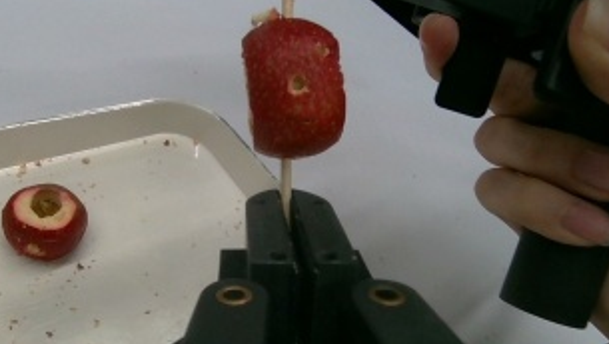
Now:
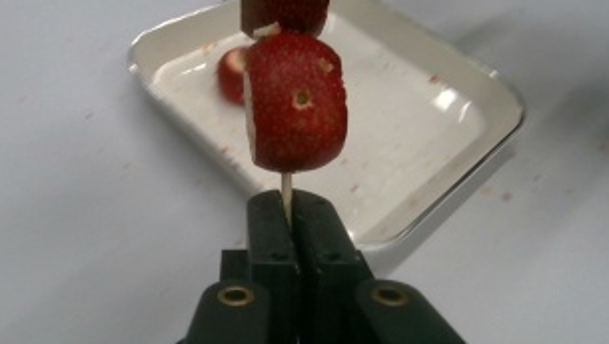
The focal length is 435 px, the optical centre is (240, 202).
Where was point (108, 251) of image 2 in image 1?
out of view
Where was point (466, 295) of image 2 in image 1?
out of view
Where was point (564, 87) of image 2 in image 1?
[431, 277]
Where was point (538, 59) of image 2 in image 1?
[413, 237]
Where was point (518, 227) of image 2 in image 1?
out of view
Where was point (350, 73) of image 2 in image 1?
[191, 227]
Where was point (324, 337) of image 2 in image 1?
on the gripper
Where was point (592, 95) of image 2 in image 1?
[457, 292]
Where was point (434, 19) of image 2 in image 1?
[317, 169]
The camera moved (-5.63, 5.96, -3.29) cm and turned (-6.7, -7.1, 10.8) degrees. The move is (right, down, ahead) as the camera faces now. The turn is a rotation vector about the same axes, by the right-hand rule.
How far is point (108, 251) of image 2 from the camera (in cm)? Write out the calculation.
Match in image 1: out of view, so can't triangulate
Estimated depth ≈ 15.9 cm
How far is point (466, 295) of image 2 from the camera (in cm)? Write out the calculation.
Match in image 1: out of view, so can't triangulate
Estimated depth ≈ 16.4 cm
